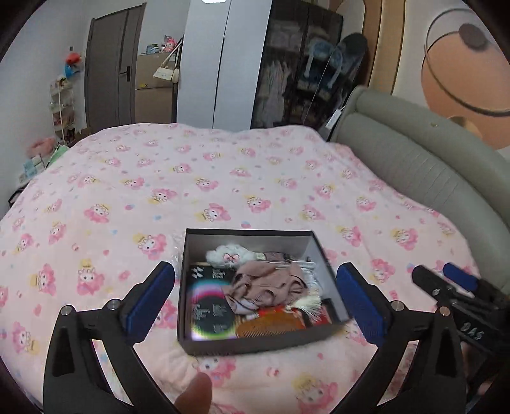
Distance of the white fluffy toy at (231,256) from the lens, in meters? Somewhere near 0.400 meters.
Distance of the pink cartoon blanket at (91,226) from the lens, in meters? Somewhere near 0.410 meters.
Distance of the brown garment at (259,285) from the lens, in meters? Somewhere near 0.368 meters.
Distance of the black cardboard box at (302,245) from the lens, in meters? Somewhere near 0.476 meters.
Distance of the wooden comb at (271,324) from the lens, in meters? Somewhere near 0.317 meters.
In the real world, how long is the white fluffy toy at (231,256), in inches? 4.1 inches or so.
